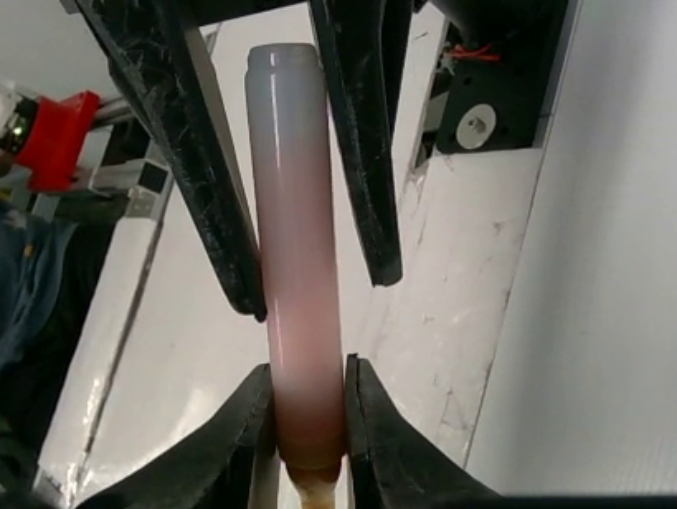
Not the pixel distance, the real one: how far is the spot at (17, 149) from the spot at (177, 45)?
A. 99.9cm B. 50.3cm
A. 99.9cm
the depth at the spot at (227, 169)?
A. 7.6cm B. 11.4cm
B. 11.4cm
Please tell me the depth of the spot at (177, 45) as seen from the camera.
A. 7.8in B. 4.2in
B. 4.2in
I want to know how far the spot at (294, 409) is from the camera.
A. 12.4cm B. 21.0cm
A. 12.4cm
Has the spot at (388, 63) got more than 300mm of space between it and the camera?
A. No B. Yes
A. No
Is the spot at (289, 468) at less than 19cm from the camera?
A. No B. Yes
B. Yes
